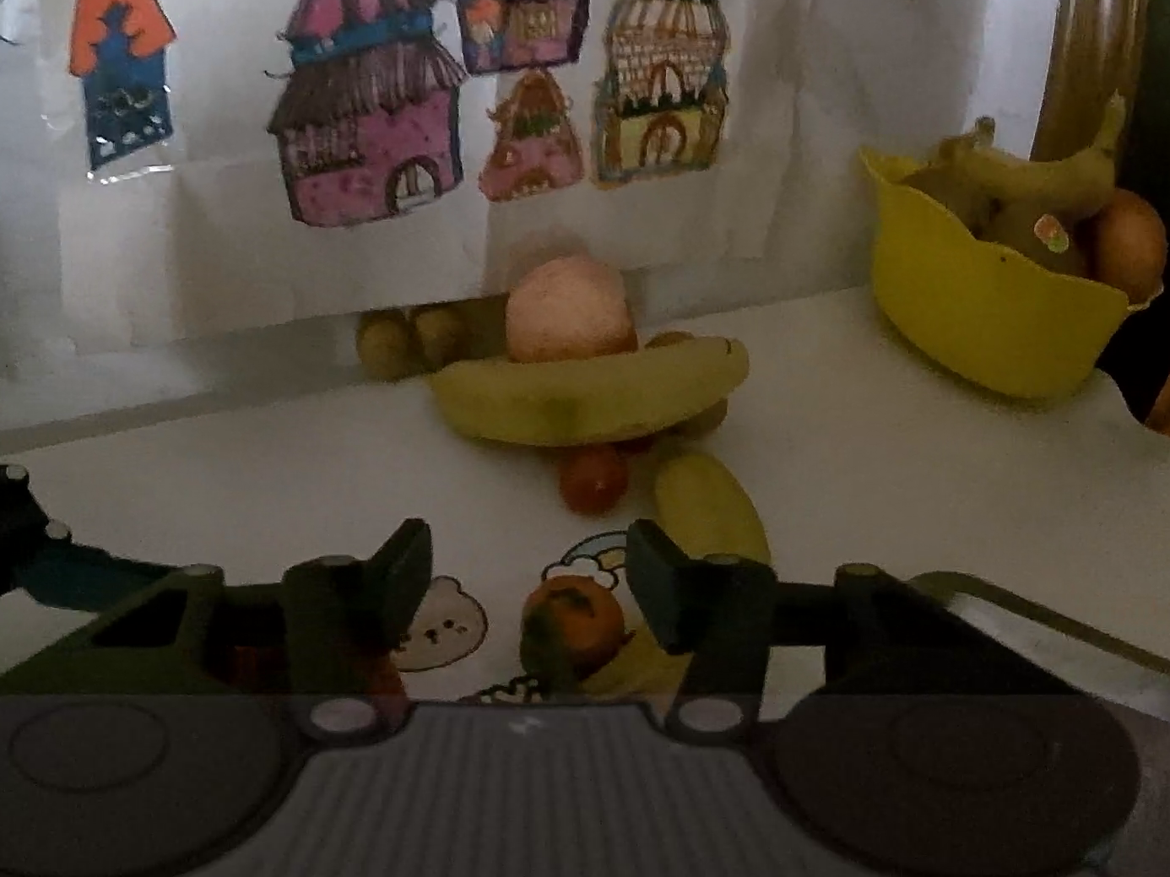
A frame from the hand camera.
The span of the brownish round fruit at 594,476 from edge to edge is 25 millimeters.
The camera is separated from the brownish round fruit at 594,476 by 225 millimeters.
